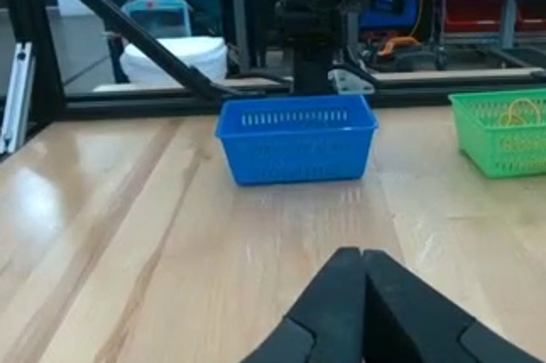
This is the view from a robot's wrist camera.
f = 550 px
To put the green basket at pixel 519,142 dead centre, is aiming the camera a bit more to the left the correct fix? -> No
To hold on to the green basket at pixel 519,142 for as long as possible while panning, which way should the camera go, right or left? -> Right
